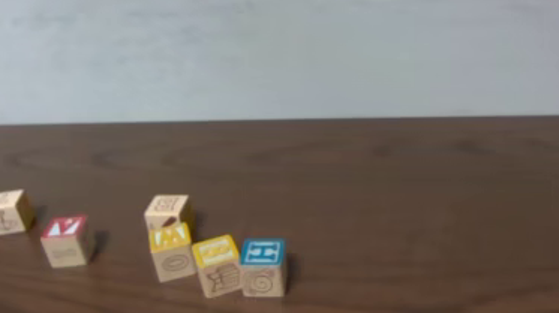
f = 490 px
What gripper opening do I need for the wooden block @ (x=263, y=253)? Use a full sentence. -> Measured across, the wooden block @ (x=263, y=253) comes to 3.0 centimetres.
